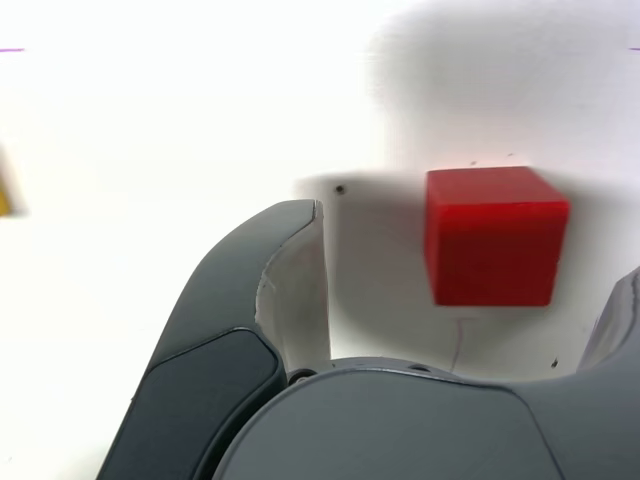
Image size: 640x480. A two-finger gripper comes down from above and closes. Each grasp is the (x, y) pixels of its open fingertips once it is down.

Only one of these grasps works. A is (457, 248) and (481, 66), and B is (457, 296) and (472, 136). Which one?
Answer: B

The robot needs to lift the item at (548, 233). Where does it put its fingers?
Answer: [[373, 205], [600, 163]]

